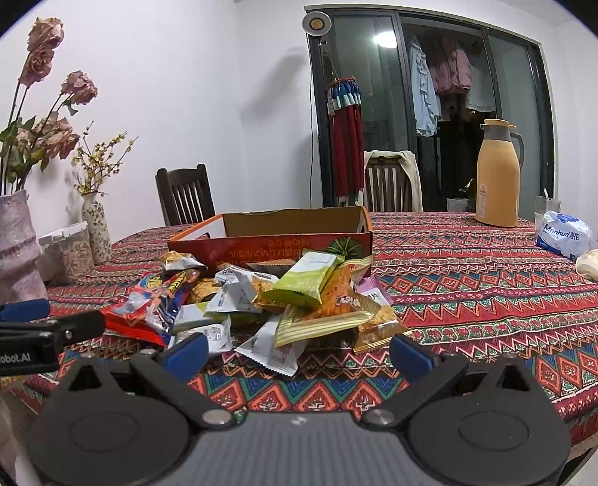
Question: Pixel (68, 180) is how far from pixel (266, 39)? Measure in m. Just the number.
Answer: 1.95

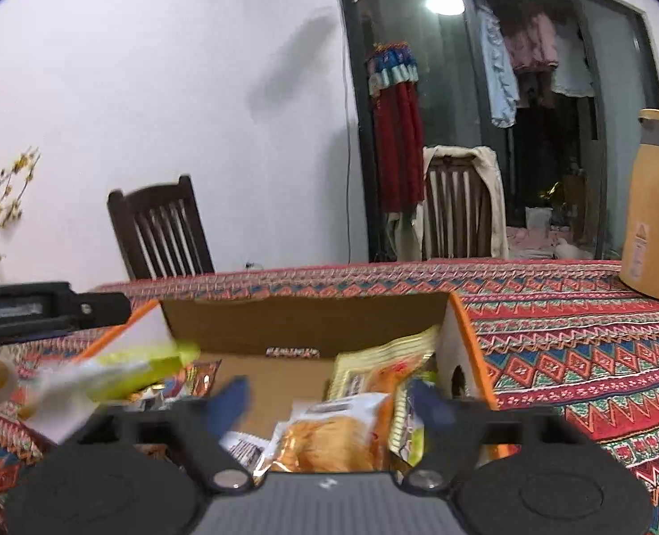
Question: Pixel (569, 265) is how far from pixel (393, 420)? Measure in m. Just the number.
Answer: 0.54

